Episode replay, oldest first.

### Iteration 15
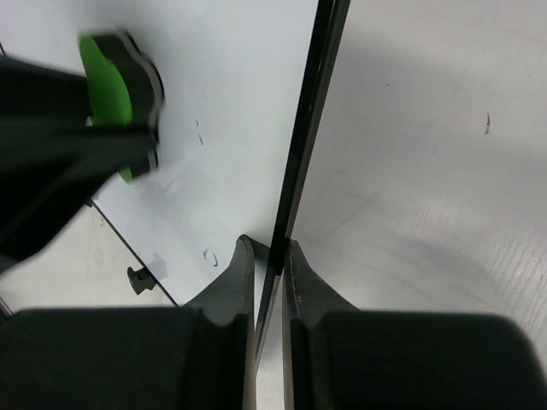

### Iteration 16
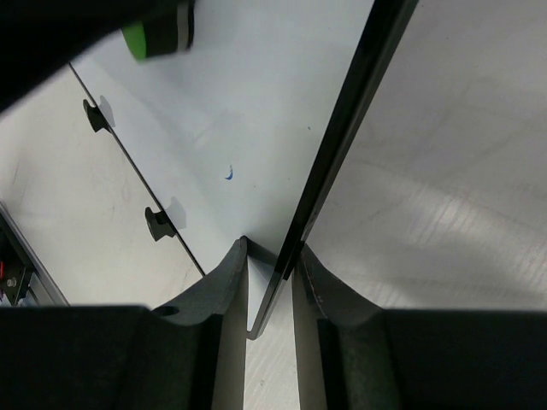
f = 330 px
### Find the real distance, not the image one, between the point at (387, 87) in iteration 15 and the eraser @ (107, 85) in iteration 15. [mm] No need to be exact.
192

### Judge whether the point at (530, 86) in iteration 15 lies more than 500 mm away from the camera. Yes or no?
no

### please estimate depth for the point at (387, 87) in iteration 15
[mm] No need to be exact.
251

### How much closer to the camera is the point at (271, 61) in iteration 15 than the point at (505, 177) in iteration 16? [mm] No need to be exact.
55

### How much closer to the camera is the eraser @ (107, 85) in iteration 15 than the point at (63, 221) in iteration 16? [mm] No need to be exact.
235

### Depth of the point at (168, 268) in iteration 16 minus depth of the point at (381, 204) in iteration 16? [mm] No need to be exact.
103

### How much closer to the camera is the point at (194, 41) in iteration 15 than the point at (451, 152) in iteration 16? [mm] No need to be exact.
39

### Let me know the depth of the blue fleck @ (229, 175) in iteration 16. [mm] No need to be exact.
162

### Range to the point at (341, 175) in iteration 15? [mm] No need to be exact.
266

